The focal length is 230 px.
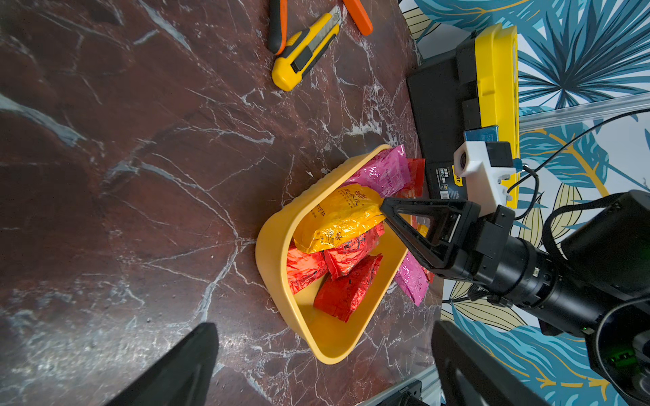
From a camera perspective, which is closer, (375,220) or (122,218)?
(122,218)

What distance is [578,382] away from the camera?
1.747ft

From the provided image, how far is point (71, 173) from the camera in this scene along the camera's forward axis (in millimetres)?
142

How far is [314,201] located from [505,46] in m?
0.431

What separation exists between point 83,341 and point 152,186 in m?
0.102

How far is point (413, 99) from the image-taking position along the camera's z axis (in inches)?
20.00

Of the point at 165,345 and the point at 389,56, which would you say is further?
the point at 389,56

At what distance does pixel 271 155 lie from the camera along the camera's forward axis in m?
0.248

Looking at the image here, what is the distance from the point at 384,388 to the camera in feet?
1.441

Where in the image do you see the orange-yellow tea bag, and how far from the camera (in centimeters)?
(338,221), 23.0 centimeters

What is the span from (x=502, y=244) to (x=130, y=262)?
290 mm

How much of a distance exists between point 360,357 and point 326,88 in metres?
0.397

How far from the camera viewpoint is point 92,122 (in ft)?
0.487

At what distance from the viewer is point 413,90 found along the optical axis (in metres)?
0.496

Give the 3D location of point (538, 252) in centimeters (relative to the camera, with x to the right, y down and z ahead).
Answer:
(20.1, 4.4, 21.3)

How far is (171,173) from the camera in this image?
18.0 cm

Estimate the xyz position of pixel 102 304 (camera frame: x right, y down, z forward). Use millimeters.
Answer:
(-149, 64, 152)

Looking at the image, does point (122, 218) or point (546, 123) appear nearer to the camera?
point (122, 218)
